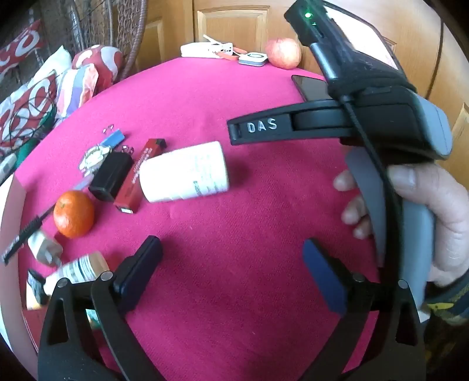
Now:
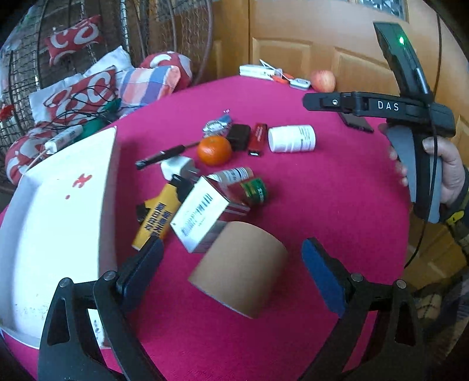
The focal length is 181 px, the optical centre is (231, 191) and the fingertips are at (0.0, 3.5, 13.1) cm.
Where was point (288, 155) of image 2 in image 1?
[181, 205]
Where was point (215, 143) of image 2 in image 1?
[66, 208]
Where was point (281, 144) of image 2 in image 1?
[157, 196]
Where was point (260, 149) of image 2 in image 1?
[132, 202]
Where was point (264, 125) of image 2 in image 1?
[158, 143]
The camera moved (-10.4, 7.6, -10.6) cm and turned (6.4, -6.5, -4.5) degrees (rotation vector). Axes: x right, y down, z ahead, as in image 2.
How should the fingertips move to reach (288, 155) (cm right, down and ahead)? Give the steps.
In image 1: (181, 205)
Lens distortion: small
Without the rotation = (181, 205) rotated by (-6.4, 6.5, 4.5) degrees = (200, 222)
Parallax in x = 200 − 288 = -88 px
Pixels from centre = 200 − 231 = -31 px
Depth = (focal length × move right − pixels from centre × move ahead) / parallax = (181 × (-10.4) − (-31) × (-10.6)) / (-88) = (-1882.4 − 328.6) / (-88) = -2211 / (-88) = 25.1 cm
Right of the camera ≈ 8.3 cm
Down from the camera ≈ -5.3 cm
From the fingertips = (right, down, depth) − fingertips = (8.3, -5.3, 25.1) − (0.0, 3.5, 13.1) = (8.3, -8.8, 12.0) cm
If I closed now, would that point be between the fingertips? no
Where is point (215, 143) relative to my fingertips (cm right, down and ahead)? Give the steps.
In image 1: (66, 208)
Lens distortion: too large to triangulate
Estimated depth ≈ 22.0 cm
Right of the camera ≈ -2.1 cm
Down from the camera ≈ -6.0 cm
From the fingertips = (right, down, depth) − fingertips = (-2.1, -6.0, 22.0) − (0.0, 3.5, 13.1) = (-2.1, -9.5, 8.9) cm
If I closed now, would that point be between the fingertips? no
